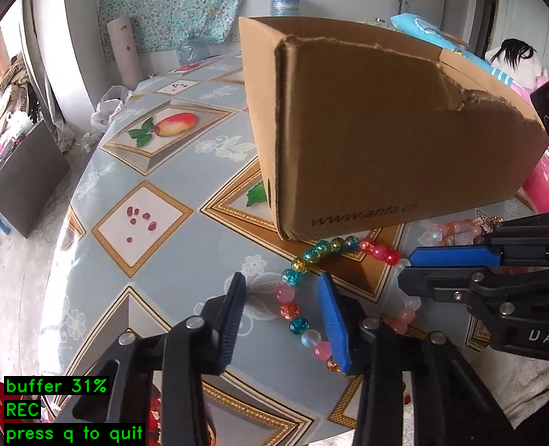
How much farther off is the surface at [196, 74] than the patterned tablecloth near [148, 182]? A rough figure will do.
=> 175 mm
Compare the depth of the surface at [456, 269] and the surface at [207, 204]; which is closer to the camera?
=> The surface at [456, 269]
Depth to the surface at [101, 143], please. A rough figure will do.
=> 235 mm
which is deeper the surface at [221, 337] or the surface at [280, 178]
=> The surface at [280, 178]
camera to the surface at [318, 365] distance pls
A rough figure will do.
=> 101 mm
